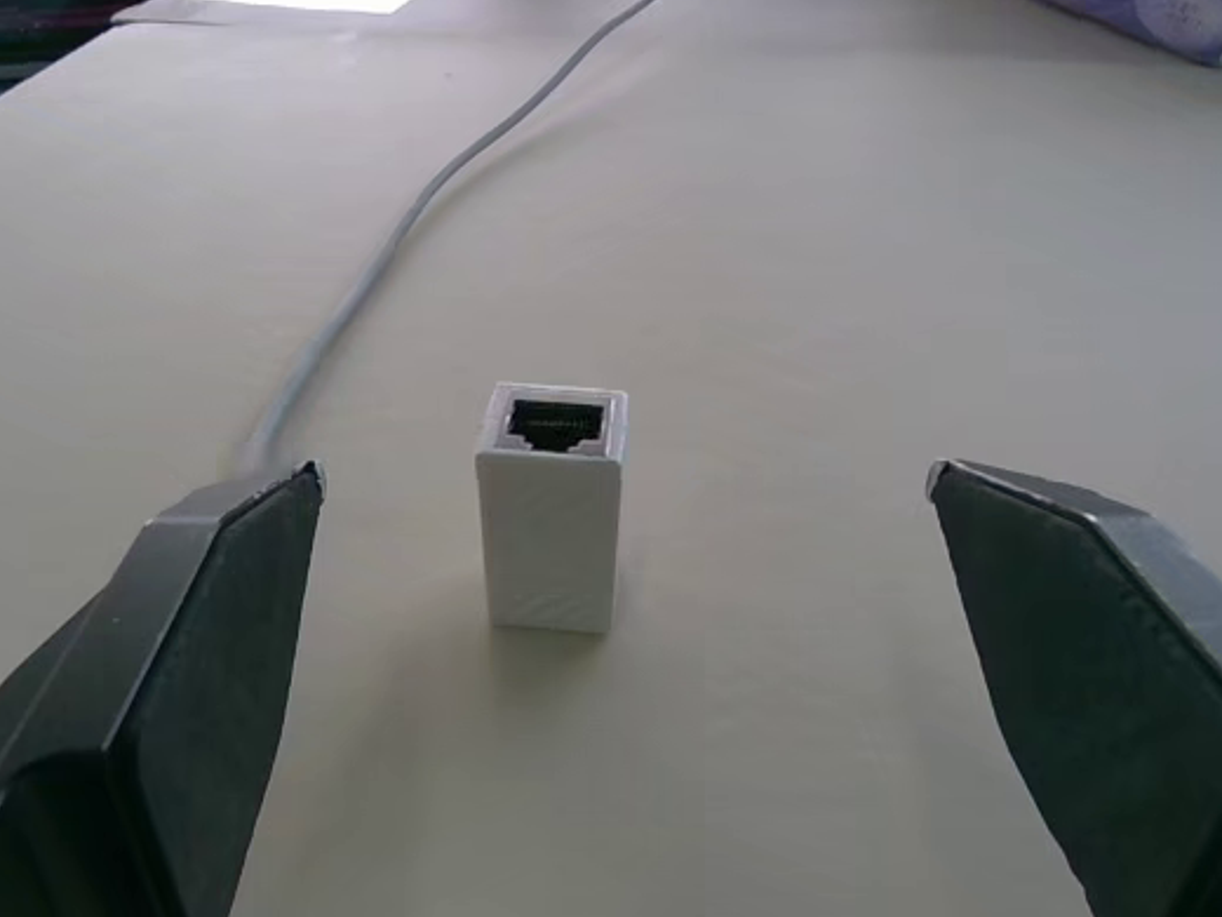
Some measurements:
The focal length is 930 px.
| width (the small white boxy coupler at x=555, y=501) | 1.9 centimeters |
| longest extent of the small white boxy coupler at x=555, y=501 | 3.6 centimeters |
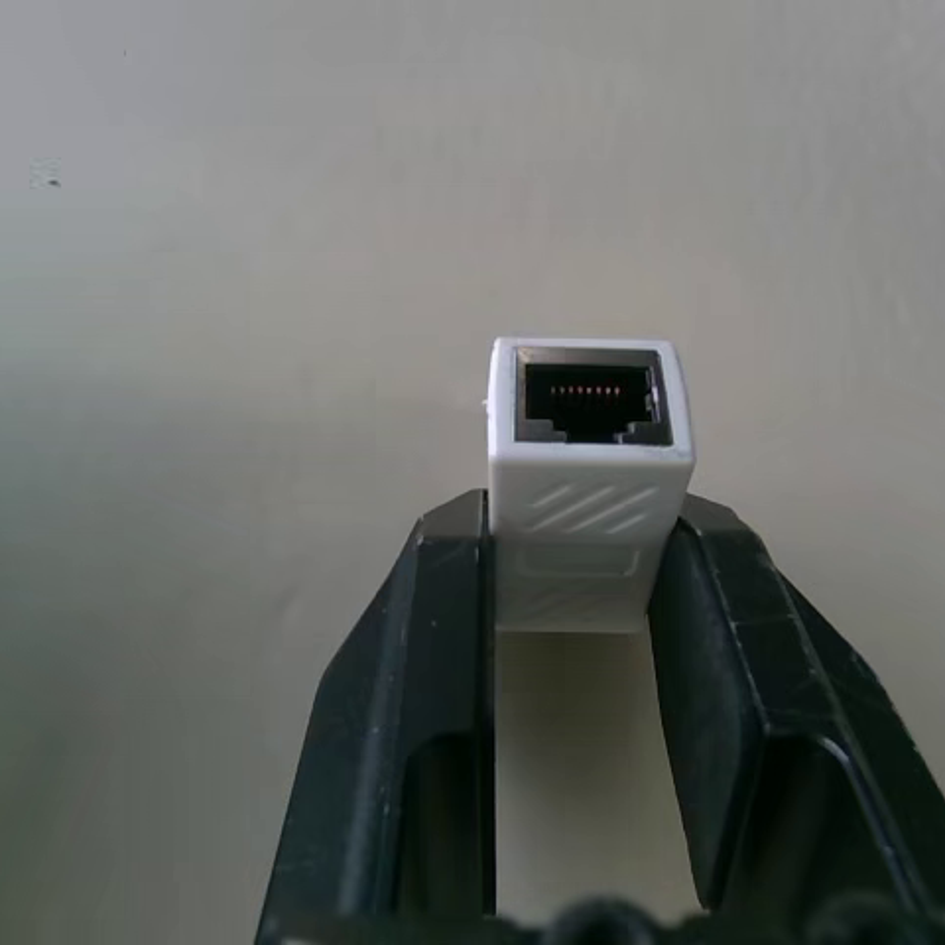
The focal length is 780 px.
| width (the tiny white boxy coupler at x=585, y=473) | 2.0 centimeters |
